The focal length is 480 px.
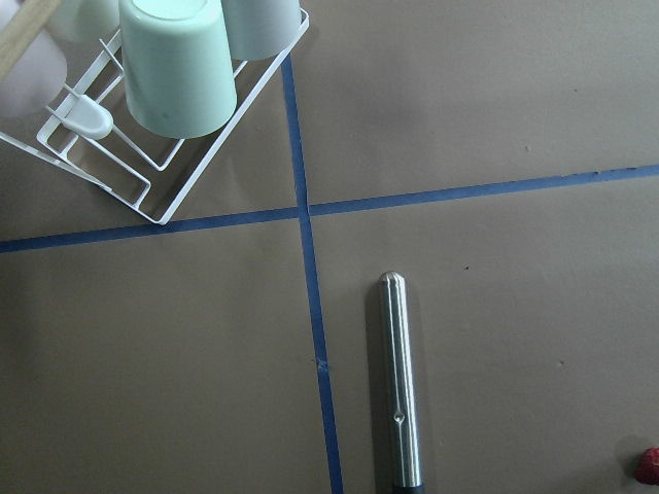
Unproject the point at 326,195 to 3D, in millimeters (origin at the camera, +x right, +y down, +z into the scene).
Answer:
(-3, -48, 420)

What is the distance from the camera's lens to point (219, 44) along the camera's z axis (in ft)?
0.956

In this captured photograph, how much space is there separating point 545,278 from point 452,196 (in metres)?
0.108

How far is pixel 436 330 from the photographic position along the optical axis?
41.3cm

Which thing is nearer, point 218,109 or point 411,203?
point 218,109

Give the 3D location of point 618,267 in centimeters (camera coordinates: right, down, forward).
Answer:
(25.4, 1.5, 42.1)

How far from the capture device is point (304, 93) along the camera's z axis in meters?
0.427

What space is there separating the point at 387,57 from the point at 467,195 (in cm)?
14.4

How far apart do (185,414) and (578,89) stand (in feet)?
1.472

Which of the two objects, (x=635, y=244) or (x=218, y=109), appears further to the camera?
(x=635, y=244)

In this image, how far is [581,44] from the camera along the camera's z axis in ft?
1.434

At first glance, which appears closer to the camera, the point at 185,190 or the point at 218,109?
the point at 218,109

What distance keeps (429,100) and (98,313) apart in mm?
343

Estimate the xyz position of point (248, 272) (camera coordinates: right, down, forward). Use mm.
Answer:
(-70, 19, 413)

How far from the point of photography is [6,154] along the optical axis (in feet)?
1.365

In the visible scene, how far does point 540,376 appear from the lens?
1.350 ft

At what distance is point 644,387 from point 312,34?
42.6 centimetres

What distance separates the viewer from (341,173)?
0.422m

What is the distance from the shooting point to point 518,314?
0.416 meters

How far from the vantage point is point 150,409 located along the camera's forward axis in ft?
1.317

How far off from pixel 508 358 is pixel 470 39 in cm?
28.7
